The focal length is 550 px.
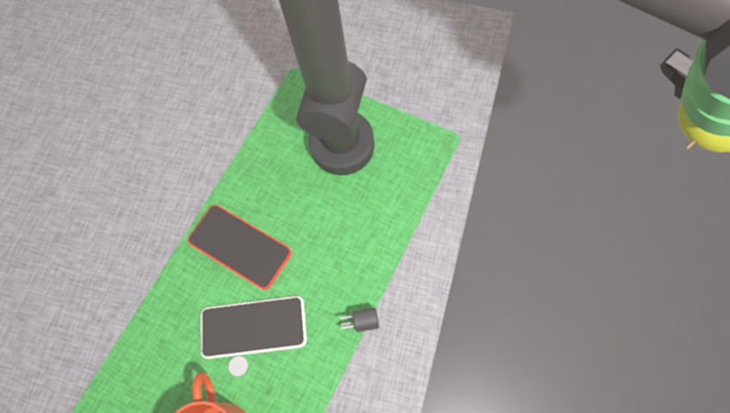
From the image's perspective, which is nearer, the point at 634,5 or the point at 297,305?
the point at 634,5

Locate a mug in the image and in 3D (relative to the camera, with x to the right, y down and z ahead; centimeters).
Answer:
[211,397], at (-19.5, 24.2, 70.0)

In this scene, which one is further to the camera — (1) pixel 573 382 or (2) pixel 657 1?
(1) pixel 573 382

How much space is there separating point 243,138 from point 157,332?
312 mm

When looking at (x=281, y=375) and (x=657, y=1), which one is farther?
(x=281, y=375)

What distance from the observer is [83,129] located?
88.2 cm

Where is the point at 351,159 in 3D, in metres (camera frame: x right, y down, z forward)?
(-0.019, -0.067, 0.791)

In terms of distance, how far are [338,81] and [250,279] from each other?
0.308 metres

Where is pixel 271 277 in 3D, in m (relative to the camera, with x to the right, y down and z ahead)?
(-0.130, 0.099, 0.766)

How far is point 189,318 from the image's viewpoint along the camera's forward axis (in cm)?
76.2

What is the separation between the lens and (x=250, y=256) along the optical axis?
30.66 inches

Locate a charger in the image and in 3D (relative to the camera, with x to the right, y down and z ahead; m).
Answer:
(362, 320), at (-0.003, 0.146, 0.708)

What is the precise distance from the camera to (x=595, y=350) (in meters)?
1.499

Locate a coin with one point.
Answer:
(238, 366)

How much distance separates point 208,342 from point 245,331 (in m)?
0.051

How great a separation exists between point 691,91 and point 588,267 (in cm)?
121.3

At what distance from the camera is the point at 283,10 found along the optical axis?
1.733ft

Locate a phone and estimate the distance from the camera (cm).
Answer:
(252, 327), 74.4 cm

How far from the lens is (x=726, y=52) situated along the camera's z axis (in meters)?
0.326

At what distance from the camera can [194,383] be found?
25.99 inches

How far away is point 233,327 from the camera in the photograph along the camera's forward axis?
2.446ft
